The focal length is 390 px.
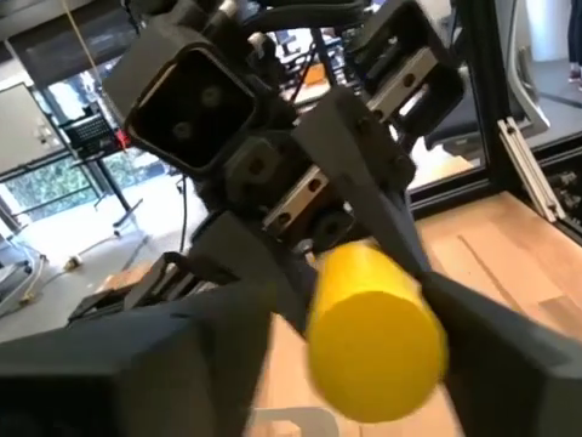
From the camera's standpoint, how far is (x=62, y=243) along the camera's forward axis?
4244 millimetres

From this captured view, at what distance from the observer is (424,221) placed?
57.9 cm

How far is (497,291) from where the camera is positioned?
0.404 metres

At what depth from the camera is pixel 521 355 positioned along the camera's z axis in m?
0.061

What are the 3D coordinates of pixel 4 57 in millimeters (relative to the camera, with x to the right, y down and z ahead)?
(-3043, -1708, 4297)

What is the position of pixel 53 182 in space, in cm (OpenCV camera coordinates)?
(-279.4, -42.2, 474.5)

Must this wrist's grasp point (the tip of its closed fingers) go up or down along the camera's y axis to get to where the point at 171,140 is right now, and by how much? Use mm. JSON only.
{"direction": "up", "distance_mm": 51}

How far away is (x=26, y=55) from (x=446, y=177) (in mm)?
5021

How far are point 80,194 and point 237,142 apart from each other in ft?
17.281

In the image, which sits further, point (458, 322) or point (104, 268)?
point (104, 268)

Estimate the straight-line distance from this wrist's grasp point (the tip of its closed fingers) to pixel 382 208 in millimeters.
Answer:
38

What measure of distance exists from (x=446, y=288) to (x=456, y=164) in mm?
677

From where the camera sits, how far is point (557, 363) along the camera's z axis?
0.057 m

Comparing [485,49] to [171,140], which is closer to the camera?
[171,140]

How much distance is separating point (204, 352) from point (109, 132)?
441.5 centimetres

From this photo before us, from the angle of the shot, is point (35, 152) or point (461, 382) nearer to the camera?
point (461, 382)

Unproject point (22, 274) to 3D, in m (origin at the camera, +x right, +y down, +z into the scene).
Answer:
(-2.503, 0.527, 3.750)

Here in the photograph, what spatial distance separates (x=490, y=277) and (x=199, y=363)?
17.26 inches

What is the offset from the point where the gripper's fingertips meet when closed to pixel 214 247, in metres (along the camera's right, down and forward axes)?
(-0.046, -0.009, 0.052)

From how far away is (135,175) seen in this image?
181.66 inches

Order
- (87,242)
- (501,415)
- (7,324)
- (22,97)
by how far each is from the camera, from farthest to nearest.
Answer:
(22,97), (87,242), (7,324), (501,415)

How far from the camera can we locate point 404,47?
0.165m

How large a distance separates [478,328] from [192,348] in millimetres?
53

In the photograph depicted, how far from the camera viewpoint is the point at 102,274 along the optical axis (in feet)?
10.561

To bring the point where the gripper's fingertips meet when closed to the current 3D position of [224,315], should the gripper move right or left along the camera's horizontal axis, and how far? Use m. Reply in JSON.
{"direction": "left", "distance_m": 0.028}

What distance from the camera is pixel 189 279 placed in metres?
0.172

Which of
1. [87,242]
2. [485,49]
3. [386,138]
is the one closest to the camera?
[386,138]
